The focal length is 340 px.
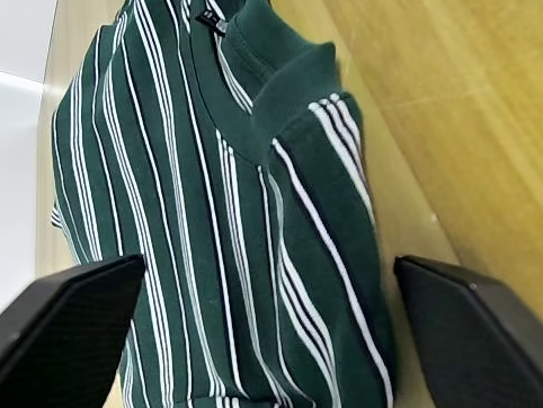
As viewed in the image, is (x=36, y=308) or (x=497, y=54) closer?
(x=36, y=308)

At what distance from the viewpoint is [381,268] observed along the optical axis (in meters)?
0.094

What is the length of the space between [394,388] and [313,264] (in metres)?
0.036

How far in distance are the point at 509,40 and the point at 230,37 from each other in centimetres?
10.0

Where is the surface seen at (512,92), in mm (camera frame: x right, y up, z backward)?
(51, 24, -75)

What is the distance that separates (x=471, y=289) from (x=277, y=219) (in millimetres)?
67

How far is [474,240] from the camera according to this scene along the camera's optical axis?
0.078m

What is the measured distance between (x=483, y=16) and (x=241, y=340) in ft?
0.395

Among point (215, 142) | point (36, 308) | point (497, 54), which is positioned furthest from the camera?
point (215, 142)

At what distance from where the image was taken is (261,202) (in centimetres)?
12.6

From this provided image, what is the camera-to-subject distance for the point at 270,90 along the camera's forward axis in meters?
0.110

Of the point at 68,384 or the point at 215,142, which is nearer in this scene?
the point at 68,384

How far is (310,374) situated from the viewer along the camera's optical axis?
97mm

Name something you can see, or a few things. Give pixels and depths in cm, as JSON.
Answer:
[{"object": "T-shirt", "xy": [237, 212], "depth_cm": 13.4}]

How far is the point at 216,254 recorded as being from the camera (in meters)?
0.142

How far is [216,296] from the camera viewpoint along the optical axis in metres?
0.139

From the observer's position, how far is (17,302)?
62mm

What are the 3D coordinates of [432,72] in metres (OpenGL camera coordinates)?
(0.040, 0.033, -0.089)
